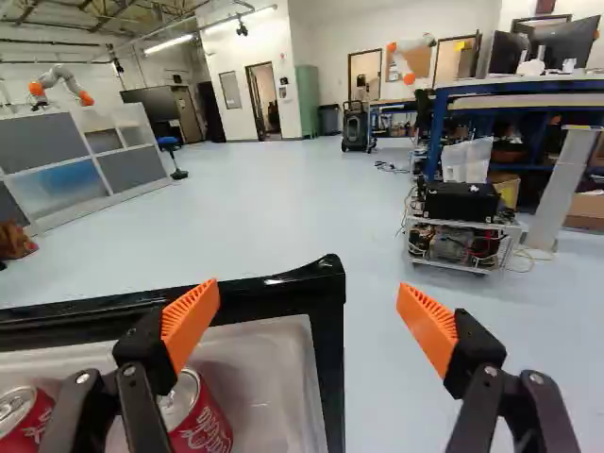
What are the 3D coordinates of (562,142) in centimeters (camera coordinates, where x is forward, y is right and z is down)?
(165.8, 191.2, -73.1)

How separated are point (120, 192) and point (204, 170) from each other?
63.91 inches

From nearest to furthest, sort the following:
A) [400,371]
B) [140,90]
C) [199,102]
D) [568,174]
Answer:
1. [400,371]
2. [568,174]
3. [140,90]
4. [199,102]

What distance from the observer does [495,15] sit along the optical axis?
14.685 feet

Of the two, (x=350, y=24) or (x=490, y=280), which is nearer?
(x=490, y=280)

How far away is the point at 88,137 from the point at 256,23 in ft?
17.91

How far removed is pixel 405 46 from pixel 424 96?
149.6 centimetres

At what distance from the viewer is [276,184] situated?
3250 millimetres

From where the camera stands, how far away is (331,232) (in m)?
1.91

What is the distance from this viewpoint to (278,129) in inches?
284.84

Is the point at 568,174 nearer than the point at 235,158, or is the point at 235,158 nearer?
the point at 568,174

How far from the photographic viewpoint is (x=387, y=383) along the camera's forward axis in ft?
2.75

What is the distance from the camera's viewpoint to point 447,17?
187.85 inches

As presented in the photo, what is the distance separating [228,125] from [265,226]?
23.555ft

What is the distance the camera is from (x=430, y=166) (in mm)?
2045

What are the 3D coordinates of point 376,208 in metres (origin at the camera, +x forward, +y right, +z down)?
(2.273, 0.641, -0.293)

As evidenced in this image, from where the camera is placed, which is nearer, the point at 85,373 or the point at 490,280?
the point at 85,373

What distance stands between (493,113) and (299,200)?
1.87m

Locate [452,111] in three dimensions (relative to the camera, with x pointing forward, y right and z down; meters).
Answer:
(1.772, 1.111, -0.998)

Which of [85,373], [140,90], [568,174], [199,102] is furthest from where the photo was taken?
[199,102]

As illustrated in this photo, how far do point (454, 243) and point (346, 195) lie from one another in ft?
5.01

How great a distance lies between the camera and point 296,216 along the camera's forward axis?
2.26m

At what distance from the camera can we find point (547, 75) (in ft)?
5.03
